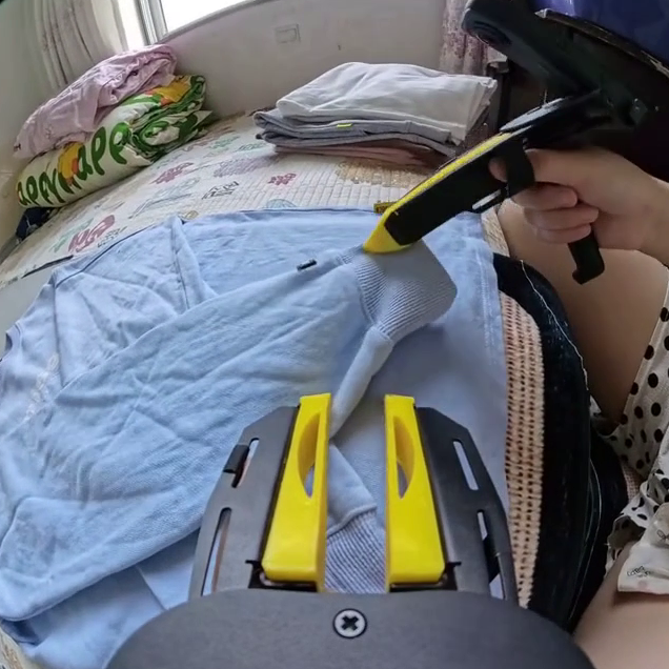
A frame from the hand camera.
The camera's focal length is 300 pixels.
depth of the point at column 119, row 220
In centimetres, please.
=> 82.5 centimeters
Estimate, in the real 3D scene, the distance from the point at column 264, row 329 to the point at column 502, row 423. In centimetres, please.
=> 28.9 centimeters
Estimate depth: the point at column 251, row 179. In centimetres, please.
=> 76.0 centimeters
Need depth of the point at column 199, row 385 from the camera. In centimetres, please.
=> 31.4 centimeters
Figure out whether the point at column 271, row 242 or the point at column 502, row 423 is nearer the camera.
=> the point at column 502, row 423
